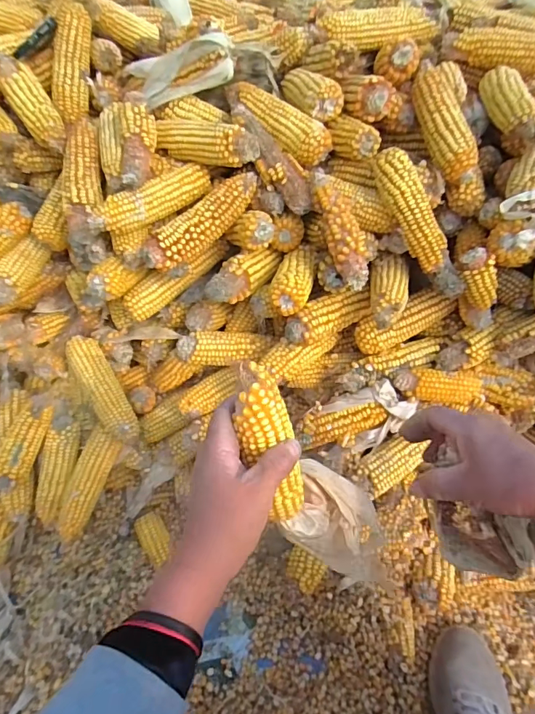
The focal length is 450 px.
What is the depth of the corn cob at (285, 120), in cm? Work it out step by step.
Edge pixels: (237, 82), (325, 159)
Physical span ~ 15.1 cm
Span in pixels = sqrt((325 - 237)**2 + (159 - 82)**2) = 117 px
Distance from the camera = focal length * physical span / span in pixels = 450 * 15.1 / 117 = 58.1 cm
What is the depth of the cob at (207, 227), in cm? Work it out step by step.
Edge pixels: (147, 265), (257, 181)
Physical span ~ 17.2 cm
Span in pixels = sqrt((257 - 147)**2 + (265 - 181)**2) = 138 px
Distance from the camera = focal length * physical span / span in pixels = 450 * 17.2 / 138 = 56.1 cm
